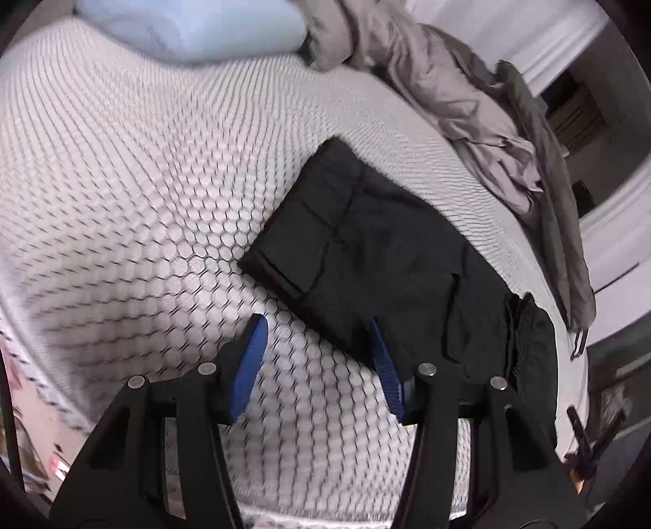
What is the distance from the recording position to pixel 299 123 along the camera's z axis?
25.0 centimetres

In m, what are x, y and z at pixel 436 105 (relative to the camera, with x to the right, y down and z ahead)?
(0.304, -0.394, 0.507)

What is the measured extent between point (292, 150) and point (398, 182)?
0.477 feet

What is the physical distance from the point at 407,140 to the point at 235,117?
0.300 metres

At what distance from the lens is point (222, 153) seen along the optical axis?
0.590 ft

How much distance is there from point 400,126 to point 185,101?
0.368 metres

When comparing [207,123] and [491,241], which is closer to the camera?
[207,123]

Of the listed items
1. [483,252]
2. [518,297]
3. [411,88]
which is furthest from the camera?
[411,88]

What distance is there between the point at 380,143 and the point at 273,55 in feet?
0.798

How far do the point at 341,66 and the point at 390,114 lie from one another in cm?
17.1

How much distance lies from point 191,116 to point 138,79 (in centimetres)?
9.3

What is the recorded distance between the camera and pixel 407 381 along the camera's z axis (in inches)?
2.83

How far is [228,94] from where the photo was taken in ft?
0.714

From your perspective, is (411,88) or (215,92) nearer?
(215,92)

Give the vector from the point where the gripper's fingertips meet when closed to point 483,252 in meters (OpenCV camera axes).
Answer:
(0.275, -0.046, 0.223)

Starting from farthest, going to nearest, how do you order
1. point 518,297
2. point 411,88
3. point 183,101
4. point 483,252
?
point 411,88 > point 483,252 > point 518,297 > point 183,101

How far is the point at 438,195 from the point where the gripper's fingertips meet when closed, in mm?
309

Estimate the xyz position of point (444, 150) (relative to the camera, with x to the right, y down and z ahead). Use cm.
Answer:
(28.5, -24.4, 47.6)

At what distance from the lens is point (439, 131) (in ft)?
1.722

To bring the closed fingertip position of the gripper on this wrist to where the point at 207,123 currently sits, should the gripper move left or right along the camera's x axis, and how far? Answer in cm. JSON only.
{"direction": "left", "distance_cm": 9.9}

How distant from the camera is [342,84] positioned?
37.4 centimetres

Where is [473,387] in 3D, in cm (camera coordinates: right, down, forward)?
(5.2, 4.3, 6.4)

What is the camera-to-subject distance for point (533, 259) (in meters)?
0.570

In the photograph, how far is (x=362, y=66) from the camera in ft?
1.525

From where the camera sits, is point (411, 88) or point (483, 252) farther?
point (411, 88)

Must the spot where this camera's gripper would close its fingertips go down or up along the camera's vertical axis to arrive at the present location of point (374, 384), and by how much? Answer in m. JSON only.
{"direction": "down", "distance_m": 0.053}

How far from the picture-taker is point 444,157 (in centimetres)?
45.3
